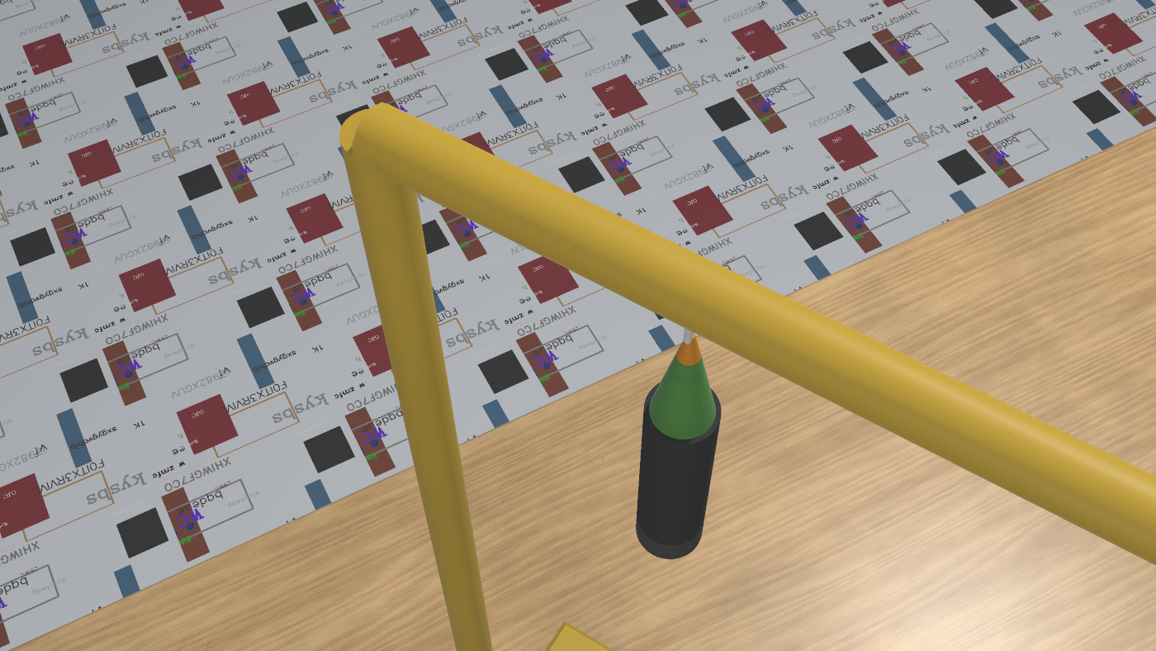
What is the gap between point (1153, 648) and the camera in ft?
2.240

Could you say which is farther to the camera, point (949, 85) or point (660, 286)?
point (949, 85)

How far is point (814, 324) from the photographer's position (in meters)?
0.233

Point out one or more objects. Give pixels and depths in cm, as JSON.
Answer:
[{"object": "marker", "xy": [677, 456], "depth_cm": 28.0}]

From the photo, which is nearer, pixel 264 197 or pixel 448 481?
pixel 448 481

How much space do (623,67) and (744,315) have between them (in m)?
1.828

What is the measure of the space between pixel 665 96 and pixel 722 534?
53.09 inches

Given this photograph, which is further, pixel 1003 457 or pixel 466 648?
pixel 466 648

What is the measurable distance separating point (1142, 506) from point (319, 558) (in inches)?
21.72

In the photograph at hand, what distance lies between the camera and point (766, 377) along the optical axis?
0.769 metres

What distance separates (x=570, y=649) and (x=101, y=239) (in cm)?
137.4

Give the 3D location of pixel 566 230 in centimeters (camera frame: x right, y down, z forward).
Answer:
(-0.2, -1.7, 24.5)

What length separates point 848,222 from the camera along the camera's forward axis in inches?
73.42

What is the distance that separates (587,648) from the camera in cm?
67.2

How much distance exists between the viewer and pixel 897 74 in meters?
2.012

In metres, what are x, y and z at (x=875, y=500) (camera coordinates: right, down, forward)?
(0.156, 0.092, 0.728)

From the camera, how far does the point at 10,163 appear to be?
76.05 inches

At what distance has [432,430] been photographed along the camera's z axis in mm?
350
